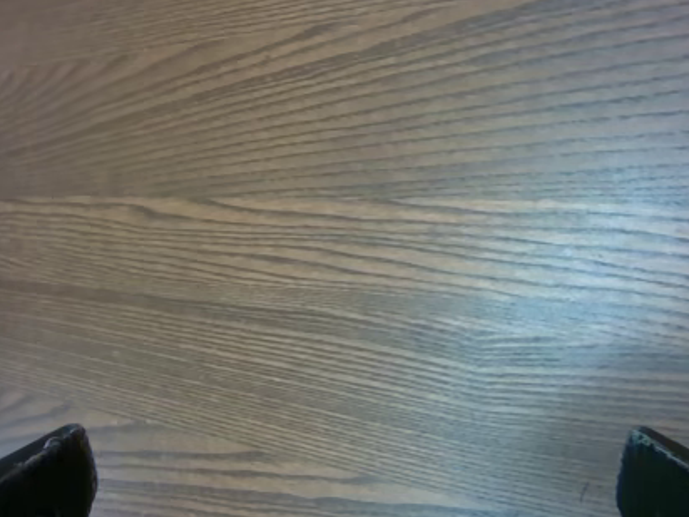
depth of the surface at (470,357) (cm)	29.8
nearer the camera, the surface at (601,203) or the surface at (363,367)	surface at (601,203)
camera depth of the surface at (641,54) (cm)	27.8
